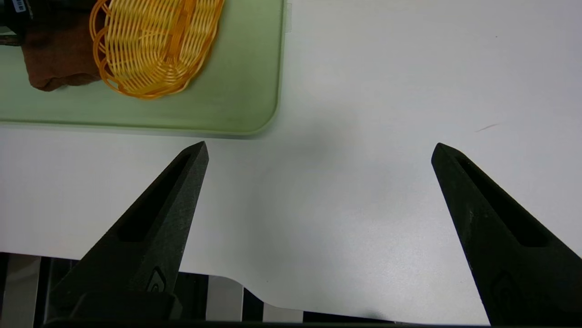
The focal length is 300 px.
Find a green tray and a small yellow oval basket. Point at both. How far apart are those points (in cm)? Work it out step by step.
Green tray: pixel (227, 104), depth ≈ 30.7 cm
Small yellow oval basket: pixel (154, 38), depth ≈ 30.1 cm
Difference across the image ≈ 9.9 cm
Depth difference = 30.7 − 30.1 = 0.6 cm
Distance = √(difference across the image² + depth difference²) = √(9.9² + 0.6²) = 9.9 cm
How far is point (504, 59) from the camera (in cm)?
27.7
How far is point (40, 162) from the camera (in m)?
0.33
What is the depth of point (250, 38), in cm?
30.7
